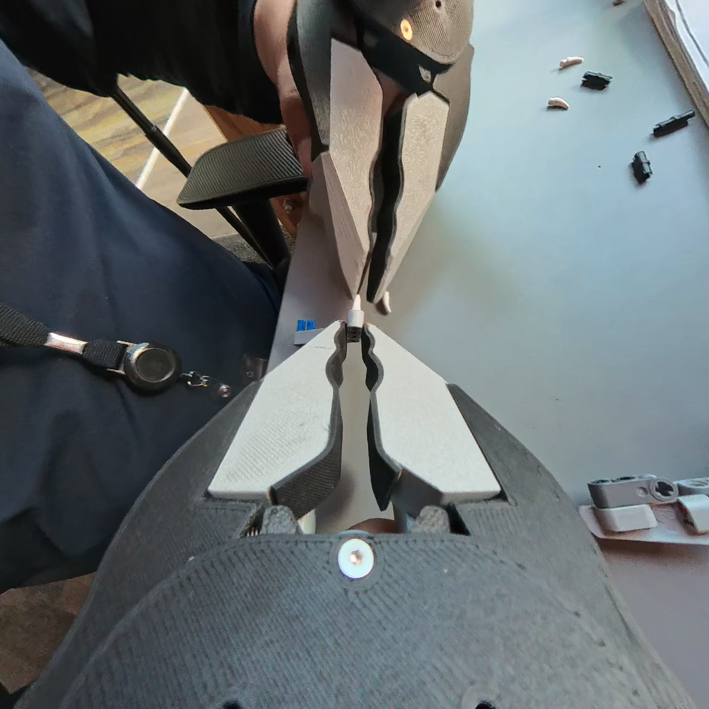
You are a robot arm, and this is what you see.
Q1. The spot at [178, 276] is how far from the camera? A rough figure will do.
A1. about 23 centimeters

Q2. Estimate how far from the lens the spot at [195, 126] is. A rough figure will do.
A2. about 192 centimeters

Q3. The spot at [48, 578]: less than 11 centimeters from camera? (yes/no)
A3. no

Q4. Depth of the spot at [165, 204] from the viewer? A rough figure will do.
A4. about 169 centimeters

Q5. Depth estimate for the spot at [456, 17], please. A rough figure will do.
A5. about 14 centimeters

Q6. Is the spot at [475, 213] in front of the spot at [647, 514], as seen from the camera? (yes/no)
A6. no

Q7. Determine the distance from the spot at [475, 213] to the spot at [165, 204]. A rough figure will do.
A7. about 205 centimeters

